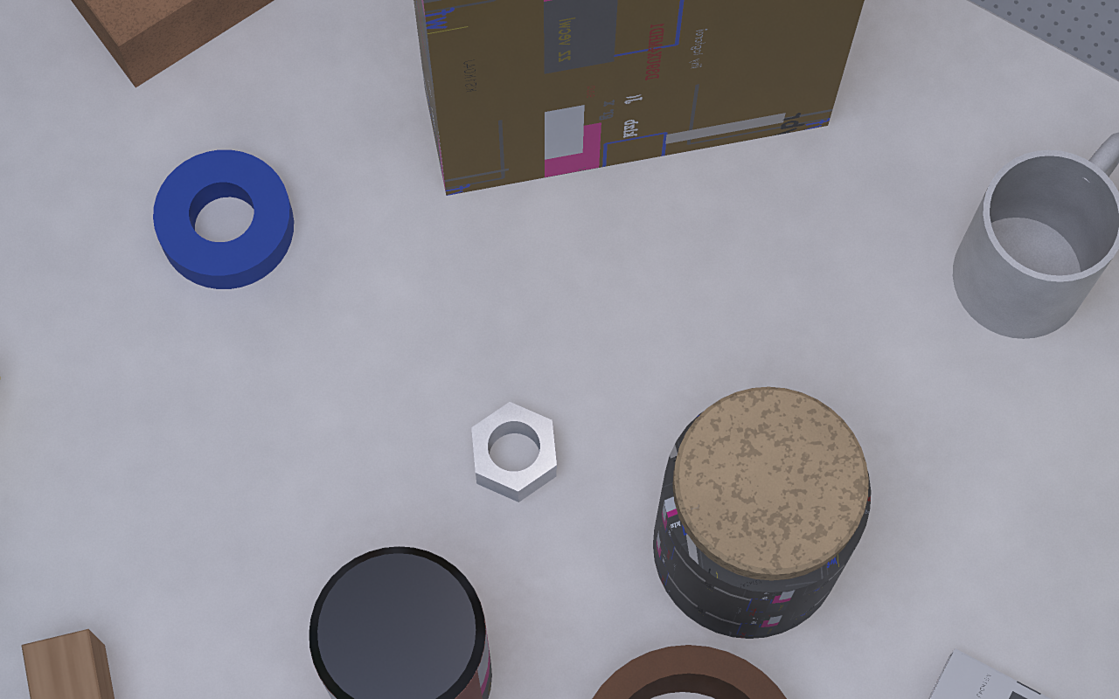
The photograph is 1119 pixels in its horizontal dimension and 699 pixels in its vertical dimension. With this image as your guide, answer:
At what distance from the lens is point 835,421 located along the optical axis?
905mm

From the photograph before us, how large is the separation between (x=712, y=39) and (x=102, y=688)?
402 millimetres

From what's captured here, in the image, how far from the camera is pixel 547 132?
102.6 cm

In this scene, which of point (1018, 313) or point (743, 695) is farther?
point (1018, 313)

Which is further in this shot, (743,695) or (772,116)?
(772,116)

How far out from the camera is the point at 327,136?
1.084 metres

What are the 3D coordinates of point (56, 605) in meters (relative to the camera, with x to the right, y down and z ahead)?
(-0.237, 0.121, 1.005)

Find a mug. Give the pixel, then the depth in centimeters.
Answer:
[1043, 234], 106.4 centimeters

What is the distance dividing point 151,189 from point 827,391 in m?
0.352

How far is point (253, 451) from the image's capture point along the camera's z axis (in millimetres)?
1030

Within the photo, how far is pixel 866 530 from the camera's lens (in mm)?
1019

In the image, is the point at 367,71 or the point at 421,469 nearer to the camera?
the point at 421,469

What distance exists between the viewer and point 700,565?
905 mm

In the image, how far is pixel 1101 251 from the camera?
1017mm

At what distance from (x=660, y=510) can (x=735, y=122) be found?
222 mm

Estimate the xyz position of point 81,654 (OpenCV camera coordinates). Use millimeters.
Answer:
(-214, 137, 958)

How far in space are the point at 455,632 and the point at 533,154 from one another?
0.873 ft

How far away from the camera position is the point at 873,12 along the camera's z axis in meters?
1.108
